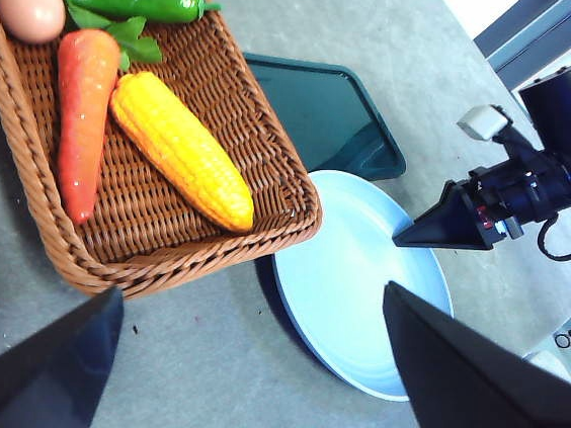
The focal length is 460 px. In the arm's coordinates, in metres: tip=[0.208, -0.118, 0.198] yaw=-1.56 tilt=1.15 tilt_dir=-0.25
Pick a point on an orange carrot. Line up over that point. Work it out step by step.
Orange carrot: at (86, 114)
Where the gripper would land: below the picture
Offset right in the picture: about -0.054 m
Offset up in the picture: about 0.170 m
Picture right, in the arm's axes = (cos(yaw), sin(yaw)) = (cos(-1.56), sin(-1.56)) = (0.011, -1.000)
Picture up, in the arm's axes = (-sin(yaw), cos(yaw)) = (1.000, 0.011)
Move = offset right * picture right + offset up * picture up = -0.054 * (0.011, -1.000) + 0.170 * (1.000, 0.011) = (0.169, 0.056) m
Goal = tip + move = (0.208, -0.118) + (0.169, 0.056) = (0.377, -0.062) m
Distance to move = sqrt(0.169^2 + 0.056^2) = 0.178 m
Lined up before the move (within 0.02 m)? 0.178 >= 0.02, so no
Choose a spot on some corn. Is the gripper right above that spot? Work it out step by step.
Corn: at (181, 150)
Where the gripper would land: below the picture
Offset right in the picture: about 0.009 m
Offset up in the picture: about 0.164 m
Picture right, in the arm's axes = (cos(yaw), sin(yaw)) = (cos(-1.56), sin(-1.56)) = (0.011, -1.000)
Picture up, in the arm's axes = (-sin(yaw), cos(yaw)) = (1.000, 0.011)
Move = offset right * picture right + offset up * picture up = 0.009 * (0.011, -1.000) + 0.164 * (1.000, 0.011) = (0.164, -0.007) m
Goal = tip + move = (0.208, -0.118) + (0.164, -0.007) = (0.372, -0.125) m
Distance to move = sqrt(0.164^2 + (-0.007)^2) = 0.164 m
Lined up (within 0.02 m)? 0.164 >= 0.02, so no
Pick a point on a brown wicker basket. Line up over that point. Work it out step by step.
Brown wicker basket: at (298, 207)
Where the gripper would land: below the picture
Offset right in the picture: about 0.106 m
Offset up in the picture: about 0.155 m
Picture right, in the arm's axes = (cos(yaw), sin(yaw)) = (cos(-1.56), sin(-1.56)) = (0.011, -1.000)
Picture up, in the arm's axes = (-sin(yaw), cos(yaw)) = (1.000, 0.011)
Move = offset right * picture right + offset up * picture up = 0.106 * (0.011, -1.000) + 0.155 * (1.000, 0.011) = (0.156, -0.104) m
Goal = tip + move = (0.208, -0.118) + (0.156, -0.104) = (0.364, -0.222) m
Distance to move = sqrt(0.156^2 + (-0.104)^2) = 0.187 m
Lined up before the move (within 0.02 m)? 0.187 >= 0.02, so no
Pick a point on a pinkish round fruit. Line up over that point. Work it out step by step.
Pinkish round fruit: at (29, 5)
Where the gripper would land: below the picture
Offset right in the picture: about -0.110 m
Offset up in the picture: about 0.234 m
Picture right, in the arm's axes = (cos(yaw), sin(yaw)) = (cos(-1.56), sin(-1.56)) = (0.011, -1.000)
Picture up, in the arm's axes = (-sin(yaw), cos(yaw)) = (1.000, 0.011)
Move = offset right * picture right + offset up * picture up = -0.110 * (0.011, -1.000) + 0.234 * (1.000, 0.011) = (0.233, 0.113) m
Goal = tip + move = (0.208, -0.118) + (0.233, 0.113) = (0.441, -0.005) m
Distance to move = sqrt(0.233^2 + 0.113^2) = 0.259 m
Lined up before the move (within 0.02 m)? 0.259 >= 0.02, so no
